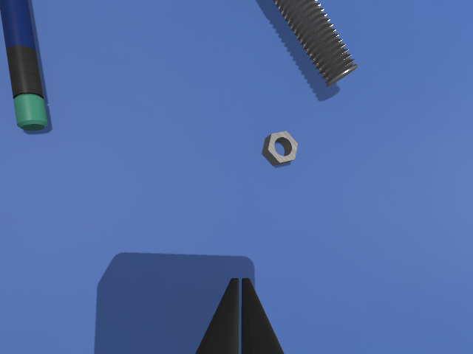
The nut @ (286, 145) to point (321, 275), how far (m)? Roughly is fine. 0.06 metres
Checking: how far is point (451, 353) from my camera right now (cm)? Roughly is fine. 15 centimetres
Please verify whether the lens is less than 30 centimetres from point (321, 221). yep
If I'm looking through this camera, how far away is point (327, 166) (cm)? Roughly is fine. 15 centimetres
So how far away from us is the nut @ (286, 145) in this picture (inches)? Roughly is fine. 6 inches
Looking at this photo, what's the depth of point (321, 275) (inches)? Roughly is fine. 5 inches
